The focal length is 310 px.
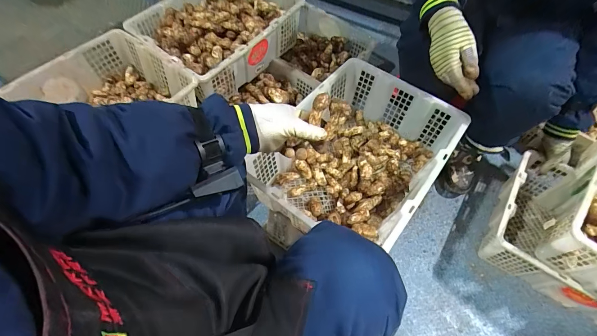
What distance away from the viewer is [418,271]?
863 millimetres

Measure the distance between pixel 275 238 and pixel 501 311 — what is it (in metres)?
0.629

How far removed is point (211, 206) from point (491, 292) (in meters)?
0.799

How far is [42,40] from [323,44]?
941 millimetres

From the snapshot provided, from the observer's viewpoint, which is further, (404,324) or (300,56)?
(300,56)

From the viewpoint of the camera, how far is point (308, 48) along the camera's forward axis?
108.7 cm

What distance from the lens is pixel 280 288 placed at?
1.279 ft

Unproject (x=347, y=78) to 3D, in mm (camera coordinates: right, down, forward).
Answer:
(132, -240, 821)

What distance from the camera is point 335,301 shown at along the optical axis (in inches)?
13.75

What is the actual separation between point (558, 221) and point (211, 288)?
77.5cm

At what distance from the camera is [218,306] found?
1.274 feet

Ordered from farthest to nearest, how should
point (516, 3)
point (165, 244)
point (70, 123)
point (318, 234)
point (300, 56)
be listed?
point (300, 56) → point (516, 3) → point (318, 234) → point (165, 244) → point (70, 123)

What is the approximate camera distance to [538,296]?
81.8 centimetres

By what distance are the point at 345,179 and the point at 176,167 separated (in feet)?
1.655

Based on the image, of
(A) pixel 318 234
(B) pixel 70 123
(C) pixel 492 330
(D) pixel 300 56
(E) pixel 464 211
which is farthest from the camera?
(D) pixel 300 56

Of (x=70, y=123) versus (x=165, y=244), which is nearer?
(x=70, y=123)

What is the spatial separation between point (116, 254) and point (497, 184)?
3.529 feet

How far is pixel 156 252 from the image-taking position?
38.8 cm

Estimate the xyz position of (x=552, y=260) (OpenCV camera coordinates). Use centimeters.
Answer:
(57.3, 20.9, 69.4)

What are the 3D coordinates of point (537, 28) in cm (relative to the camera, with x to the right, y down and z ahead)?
(54.3, -31.7, 69.7)

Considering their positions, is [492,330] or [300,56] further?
[300,56]

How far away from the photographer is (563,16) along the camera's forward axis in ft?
2.188

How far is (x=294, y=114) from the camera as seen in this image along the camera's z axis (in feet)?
1.526
